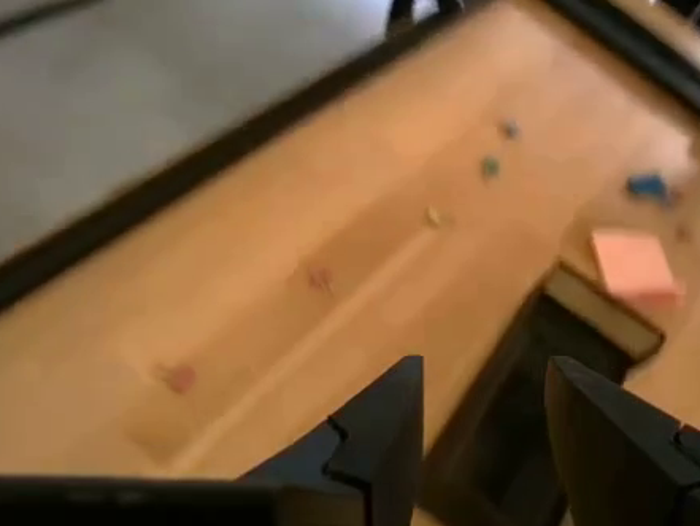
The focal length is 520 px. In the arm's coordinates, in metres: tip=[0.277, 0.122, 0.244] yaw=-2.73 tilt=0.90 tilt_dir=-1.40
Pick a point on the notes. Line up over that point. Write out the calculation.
Notes: pixel (635, 264)
Spot straight below the gripper: (324, 513)
Gap right in the image ~ 0.265 m
Gap up in the image ~ 0.222 m
Image right, in the arm's axes = (cos(yaw), sin(yaw)) = (cos(-2.73), sin(-2.73)) = (-0.916, -0.400)
Image up, in the arm's axes = (-sin(yaw), cos(yaw)) = (0.400, -0.916)
Move = gap right * image right + gap up * image up = 0.265 * (-0.916, -0.400) + 0.222 * (0.400, -0.916) = (-0.154, -0.309) m
Goal = tip + move = (0.277, 0.122) + (-0.154, -0.309) = (0.123, -0.187) m
Length of the move = sqrt((-0.154)**2 + (-0.309)**2) = 0.345 m
Lined up already (within 0.02 m)? 0.345 >= 0.02, so no
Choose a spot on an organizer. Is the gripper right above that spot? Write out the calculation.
Organizer: pixel (532, 399)
Spot straight below the gripper: (324, 513)
Gap right in the image ~ 0.151 m
Gap up in the image ~ 0.086 m
Image right, in the arm's axes = (cos(yaw), sin(yaw)) = (cos(-2.73), sin(-2.73)) = (-0.916, -0.400)
Image up, in the arm's axes = (-sin(yaw), cos(yaw)) = (0.400, -0.916)
Move = gap right * image right + gap up * image up = 0.151 * (-0.916, -0.400) + 0.086 * (0.400, -0.916) = (-0.104, -0.139) m
Goal = tip + move = (0.277, 0.122) + (-0.104, -0.139) = (0.173, -0.017) m
Length of the move = sqrt((-0.104)**2 + (-0.139)**2) = 0.174 m
Lined up (within 0.02 m)? 0.174 >= 0.02, so no
